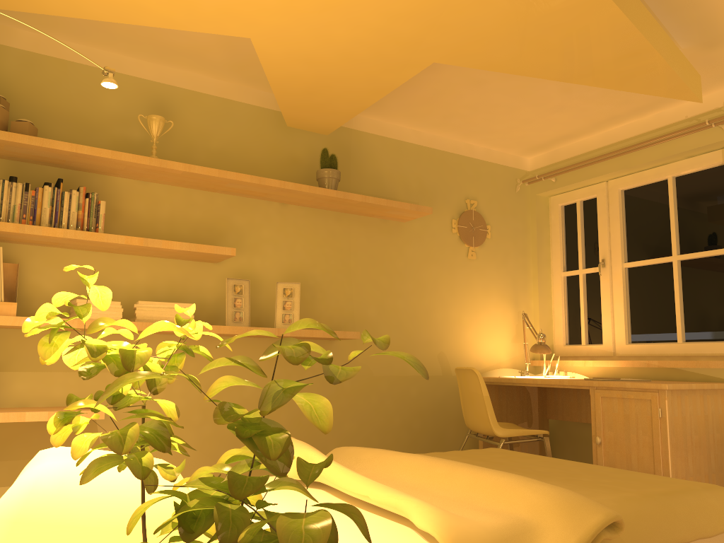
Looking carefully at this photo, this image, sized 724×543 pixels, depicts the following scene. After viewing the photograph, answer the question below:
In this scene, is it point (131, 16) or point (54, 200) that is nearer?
point (131, 16)

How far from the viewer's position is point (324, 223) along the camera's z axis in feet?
12.7

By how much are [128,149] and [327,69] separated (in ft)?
3.83

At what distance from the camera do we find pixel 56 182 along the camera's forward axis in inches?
122

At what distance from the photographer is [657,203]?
4104 mm

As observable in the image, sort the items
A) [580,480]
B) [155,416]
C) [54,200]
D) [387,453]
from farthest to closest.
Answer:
[54,200] > [387,453] > [580,480] > [155,416]

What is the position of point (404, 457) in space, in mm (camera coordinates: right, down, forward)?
(143, 631, 2131)

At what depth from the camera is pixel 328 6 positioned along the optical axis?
2.41 meters

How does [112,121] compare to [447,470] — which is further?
[112,121]

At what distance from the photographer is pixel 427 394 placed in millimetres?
4123

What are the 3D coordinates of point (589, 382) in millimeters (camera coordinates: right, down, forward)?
(1237, 602, 3413)

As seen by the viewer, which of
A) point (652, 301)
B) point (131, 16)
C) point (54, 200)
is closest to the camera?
point (131, 16)

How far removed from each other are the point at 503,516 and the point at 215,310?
88.0 inches

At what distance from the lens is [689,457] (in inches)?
123

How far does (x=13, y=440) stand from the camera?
2866mm

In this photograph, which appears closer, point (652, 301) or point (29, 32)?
point (29, 32)

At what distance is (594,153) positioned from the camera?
14.4ft

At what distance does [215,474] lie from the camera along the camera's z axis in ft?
10.9

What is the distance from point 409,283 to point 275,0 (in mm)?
2191

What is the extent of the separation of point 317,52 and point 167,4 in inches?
26.1

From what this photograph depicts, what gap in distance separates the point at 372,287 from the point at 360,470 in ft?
6.22

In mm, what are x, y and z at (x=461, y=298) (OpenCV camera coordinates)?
(693, 190, 4371)

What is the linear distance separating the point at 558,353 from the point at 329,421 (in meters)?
4.23
